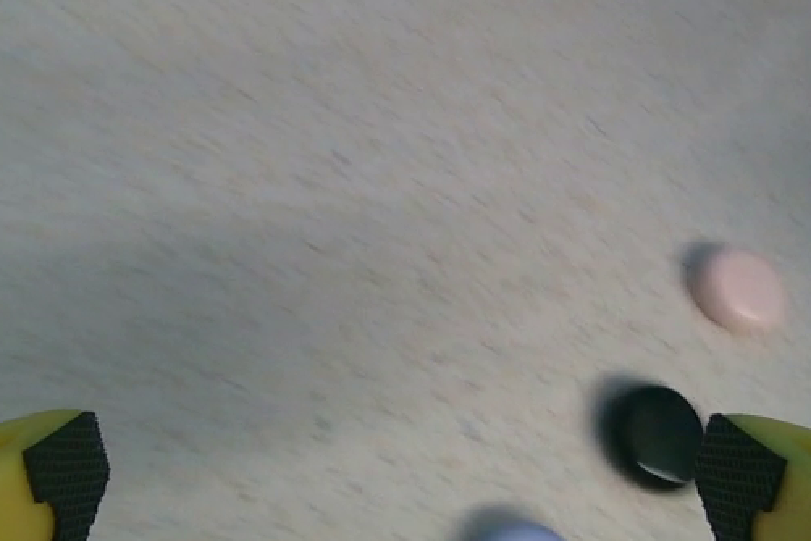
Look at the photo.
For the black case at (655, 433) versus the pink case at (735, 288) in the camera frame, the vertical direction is down.
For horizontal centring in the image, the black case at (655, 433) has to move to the left.
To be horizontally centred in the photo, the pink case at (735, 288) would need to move left.
